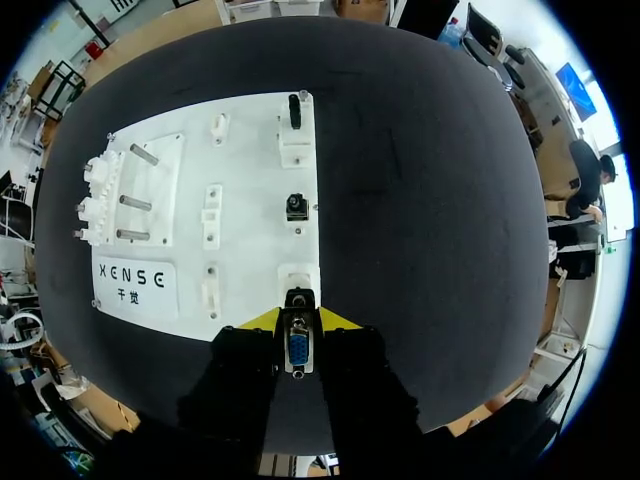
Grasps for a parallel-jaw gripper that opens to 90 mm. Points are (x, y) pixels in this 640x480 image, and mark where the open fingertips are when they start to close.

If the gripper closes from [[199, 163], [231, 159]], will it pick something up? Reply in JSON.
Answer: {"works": false, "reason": "misses"}

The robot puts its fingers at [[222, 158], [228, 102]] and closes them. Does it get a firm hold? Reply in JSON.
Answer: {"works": true}

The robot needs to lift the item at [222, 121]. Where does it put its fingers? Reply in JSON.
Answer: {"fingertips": [[205, 131], [236, 127]]}

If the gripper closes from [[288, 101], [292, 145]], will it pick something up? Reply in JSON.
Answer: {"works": true}

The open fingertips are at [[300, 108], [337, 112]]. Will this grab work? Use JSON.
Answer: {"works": false, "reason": "finger_hits_object"}

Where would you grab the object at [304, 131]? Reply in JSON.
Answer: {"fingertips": [[264, 128], [327, 124]]}

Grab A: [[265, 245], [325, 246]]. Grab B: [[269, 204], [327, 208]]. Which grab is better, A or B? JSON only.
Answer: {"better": "B", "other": "misses"}

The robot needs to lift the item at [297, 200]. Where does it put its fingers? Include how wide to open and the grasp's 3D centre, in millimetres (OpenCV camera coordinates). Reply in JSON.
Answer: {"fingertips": [[274, 212], [321, 216]], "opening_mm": 39, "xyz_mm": [-8, -16, 174]}

